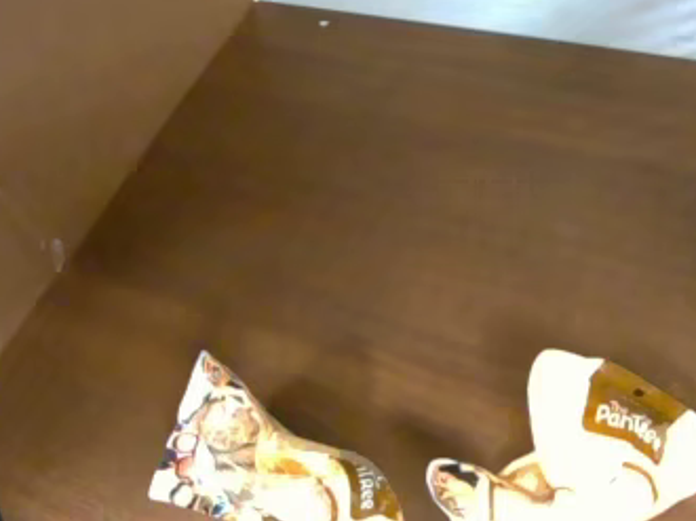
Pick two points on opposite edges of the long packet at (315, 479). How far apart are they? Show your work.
Actual size ≈ 18.1 cm
Opposite edges: (176, 425), (402, 513)
Size in pixels = √((402 − 176)² + (513 − 425)²) = 243 px
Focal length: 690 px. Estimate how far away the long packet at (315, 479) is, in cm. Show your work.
Depth = focal length × actual size / size in pixels = 690 × 18.1 / 243 = 51.4 cm
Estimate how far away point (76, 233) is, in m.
0.692
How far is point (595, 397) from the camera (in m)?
0.481
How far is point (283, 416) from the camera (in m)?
0.564
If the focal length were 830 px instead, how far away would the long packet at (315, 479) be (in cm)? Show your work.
Depth = focal length × actual size / size in pixels = 830 × 18.1 / 243 = 61.8 cm
